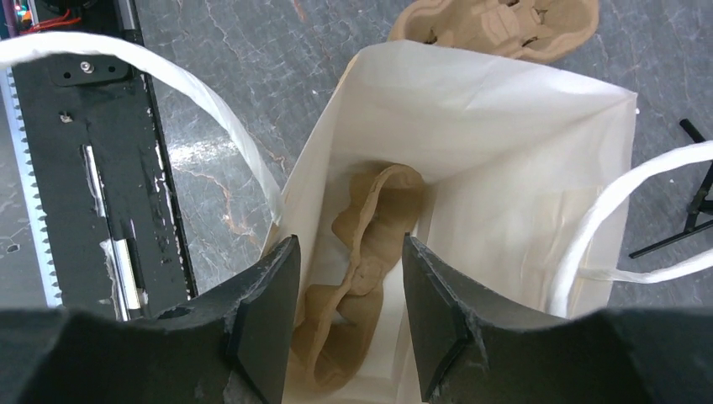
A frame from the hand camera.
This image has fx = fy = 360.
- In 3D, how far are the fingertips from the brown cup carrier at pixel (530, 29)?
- The gap is 14.7 inches.
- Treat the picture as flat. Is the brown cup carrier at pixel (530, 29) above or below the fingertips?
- The brown cup carrier at pixel (530, 29) appears above the fingertips in the picture.
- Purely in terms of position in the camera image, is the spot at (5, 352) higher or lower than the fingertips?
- The spot at (5, 352) is lower in the camera image.
